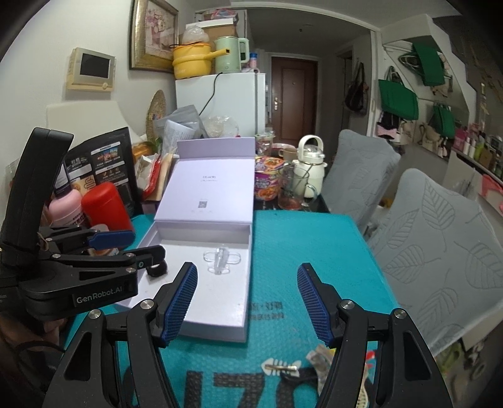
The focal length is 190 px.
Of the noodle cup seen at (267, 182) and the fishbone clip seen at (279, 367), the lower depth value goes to the fishbone clip.
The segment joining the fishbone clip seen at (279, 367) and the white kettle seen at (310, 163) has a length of fifty-one centimetres.
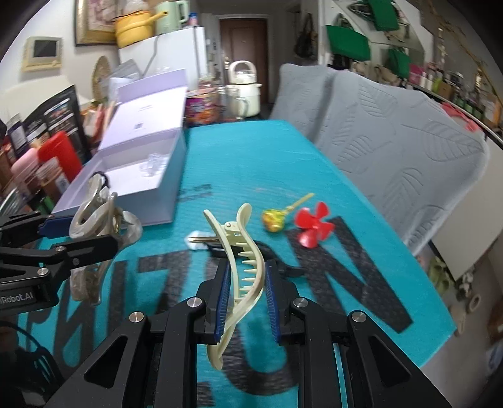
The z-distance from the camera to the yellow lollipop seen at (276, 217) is twenty-two centimetres.
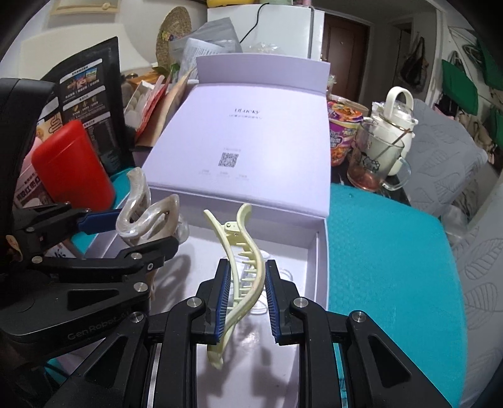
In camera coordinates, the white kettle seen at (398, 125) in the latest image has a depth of twenty-six centimetres.
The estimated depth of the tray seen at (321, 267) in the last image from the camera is sixteen centimetres.
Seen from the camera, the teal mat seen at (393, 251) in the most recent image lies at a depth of twenty centimetres.
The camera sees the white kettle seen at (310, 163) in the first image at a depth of fifty-four centimetres.
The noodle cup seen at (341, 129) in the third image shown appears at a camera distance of twenty-eight centimetres.
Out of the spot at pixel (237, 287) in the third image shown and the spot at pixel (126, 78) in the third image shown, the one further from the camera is the spot at pixel (126, 78) in the third image shown.
